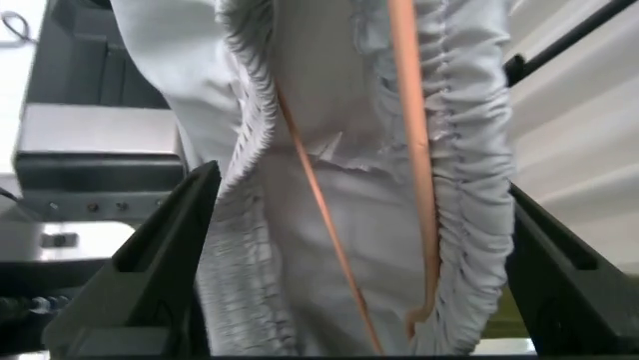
Depth of point (36, 204) from the viewer?
307 millimeters
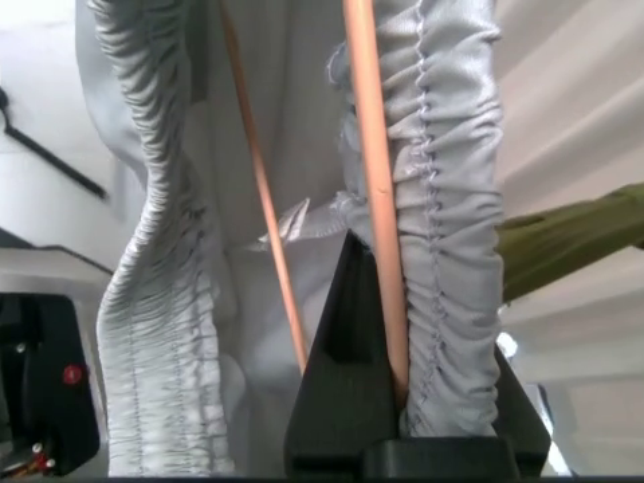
Depth of point (82, 130) from the viewer?
1085 millimeters
